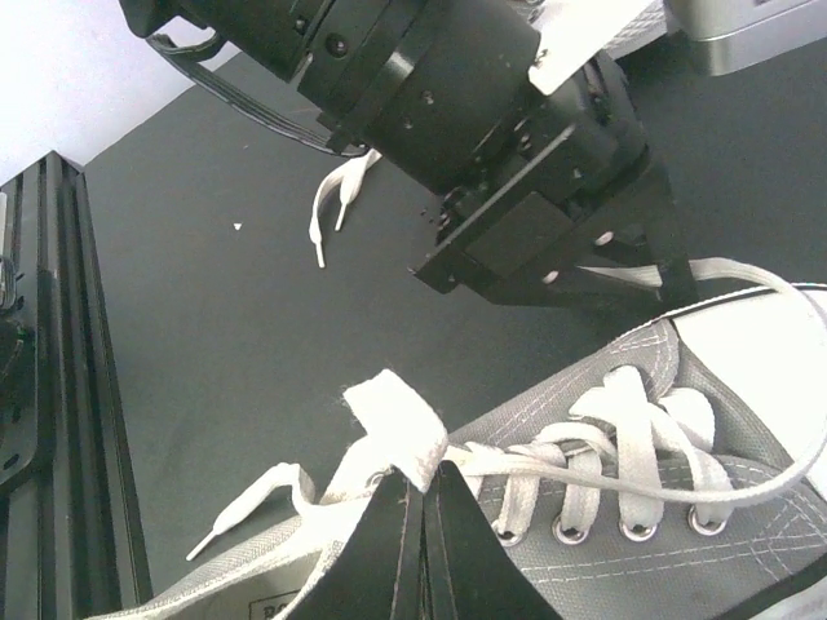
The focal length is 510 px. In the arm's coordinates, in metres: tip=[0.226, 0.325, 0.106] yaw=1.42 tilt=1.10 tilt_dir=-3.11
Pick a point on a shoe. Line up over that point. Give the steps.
Shoe: pixel (650, 485)
Where the gripper would land: (520, 567)
Offset right in the image ≈ 0.042 m
Offset up in the image ≈ 0.008 m
Image right, in the arm's axes = (cos(yaw), sin(yaw)) = (cos(1.42), sin(1.42)) = (0.150, 0.989)
Image up, in the arm's axes = (-sin(yaw), cos(yaw)) = (-0.989, 0.150)
Move = offset right × image right + offset up × image up = 0.042 × (0.150, 0.989) + 0.008 × (-0.989, 0.150) = (-0.002, 0.043) m
Target = tip + move = (0.226, 0.325) + (-0.002, 0.043) = (0.224, 0.368) m
Length of the move = √((-0.002)² + 0.043²) = 0.043 m
Lined up to begin with (within 0.02 m)? 0.043 ≥ 0.02, so no
